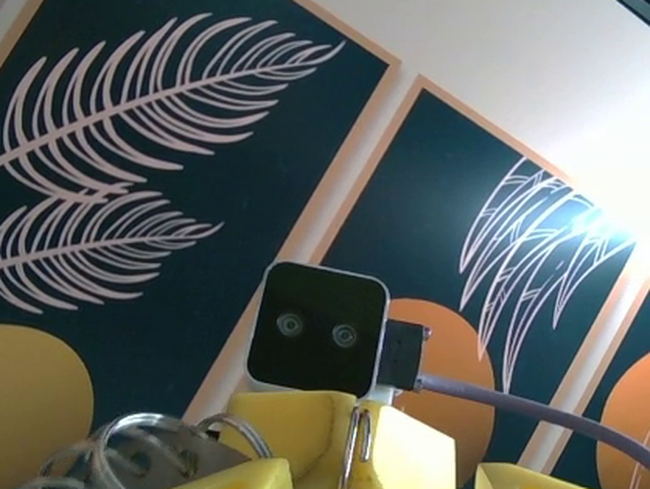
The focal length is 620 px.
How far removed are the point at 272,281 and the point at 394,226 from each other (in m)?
0.453

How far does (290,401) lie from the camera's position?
0.377 ft

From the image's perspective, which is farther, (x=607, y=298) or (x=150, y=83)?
(x=607, y=298)

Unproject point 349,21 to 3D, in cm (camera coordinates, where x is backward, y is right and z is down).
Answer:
(-63.6, 2.5, -22.8)

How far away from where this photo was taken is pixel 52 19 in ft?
1.972

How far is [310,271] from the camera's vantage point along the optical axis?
20.5 cm

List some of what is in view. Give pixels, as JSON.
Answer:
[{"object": "keyring", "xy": [114, 458]}]

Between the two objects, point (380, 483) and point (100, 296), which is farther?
point (100, 296)

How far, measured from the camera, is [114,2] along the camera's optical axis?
23.92 inches

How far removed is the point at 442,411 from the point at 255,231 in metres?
0.278

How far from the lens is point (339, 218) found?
2.097 ft

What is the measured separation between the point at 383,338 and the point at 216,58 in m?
0.485

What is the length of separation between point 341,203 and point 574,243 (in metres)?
0.269

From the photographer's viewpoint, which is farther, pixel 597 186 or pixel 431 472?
pixel 597 186

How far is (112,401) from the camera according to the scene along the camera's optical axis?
0.614m

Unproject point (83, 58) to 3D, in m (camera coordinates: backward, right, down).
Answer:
(-0.605, -0.228, -0.175)

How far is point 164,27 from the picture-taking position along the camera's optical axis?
2.014 feet

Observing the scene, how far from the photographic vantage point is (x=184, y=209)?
620 millimetres
